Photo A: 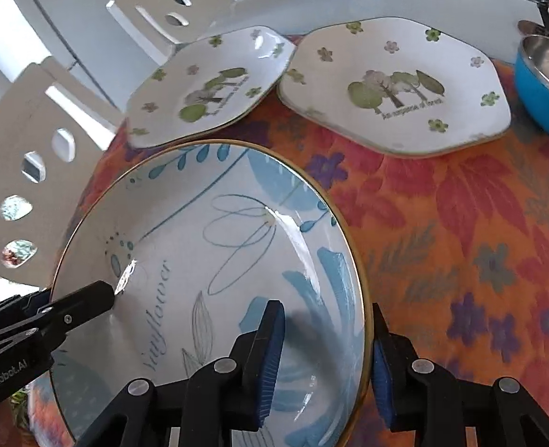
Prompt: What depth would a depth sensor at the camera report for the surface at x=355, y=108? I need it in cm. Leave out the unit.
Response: 22.1

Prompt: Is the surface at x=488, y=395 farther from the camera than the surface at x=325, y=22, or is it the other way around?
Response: surface at x=325, y=22

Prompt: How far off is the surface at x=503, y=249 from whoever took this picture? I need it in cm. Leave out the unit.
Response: 14.3

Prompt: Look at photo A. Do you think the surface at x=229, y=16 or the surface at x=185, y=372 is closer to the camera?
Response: surface at x=185, y=372

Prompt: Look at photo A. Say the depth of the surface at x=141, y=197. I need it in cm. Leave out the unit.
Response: 18.0

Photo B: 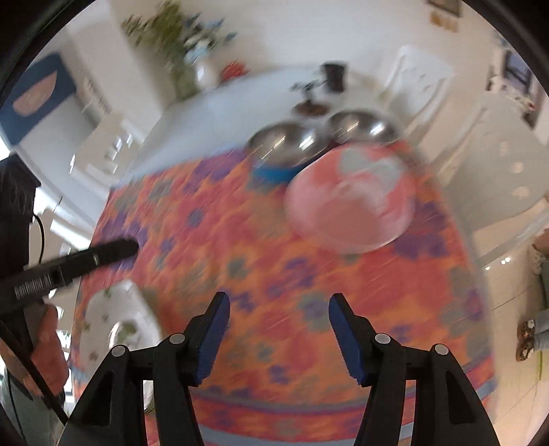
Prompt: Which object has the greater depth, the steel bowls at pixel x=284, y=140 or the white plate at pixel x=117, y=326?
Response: steel bowls

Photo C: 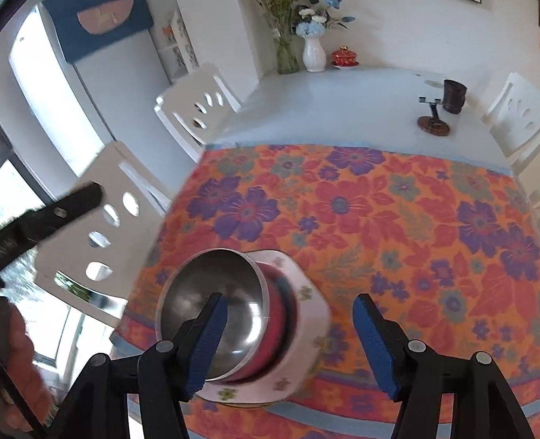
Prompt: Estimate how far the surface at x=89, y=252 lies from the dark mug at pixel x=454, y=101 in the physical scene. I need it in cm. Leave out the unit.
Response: 98.8

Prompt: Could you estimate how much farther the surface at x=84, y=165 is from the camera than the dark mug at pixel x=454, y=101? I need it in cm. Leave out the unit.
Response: 46.4

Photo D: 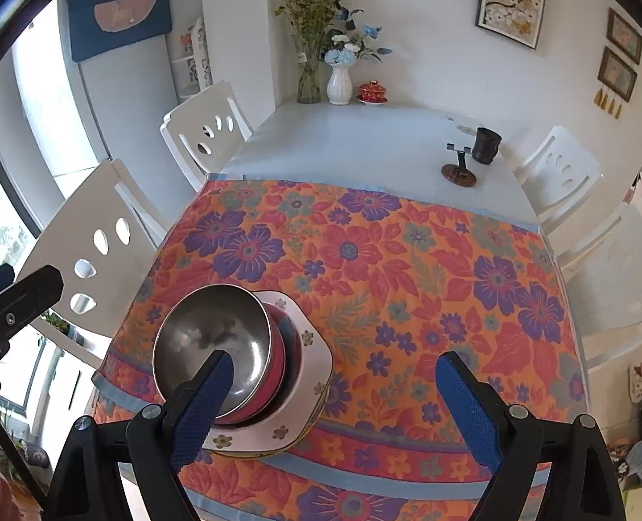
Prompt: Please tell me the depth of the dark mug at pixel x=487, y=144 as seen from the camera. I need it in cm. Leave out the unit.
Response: 60.1

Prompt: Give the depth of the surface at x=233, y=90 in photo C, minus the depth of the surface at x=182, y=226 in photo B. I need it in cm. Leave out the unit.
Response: 59.4

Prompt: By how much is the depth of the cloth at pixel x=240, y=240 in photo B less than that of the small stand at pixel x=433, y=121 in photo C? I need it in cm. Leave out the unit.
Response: 18.4

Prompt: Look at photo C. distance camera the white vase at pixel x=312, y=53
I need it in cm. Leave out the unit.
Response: 78.4

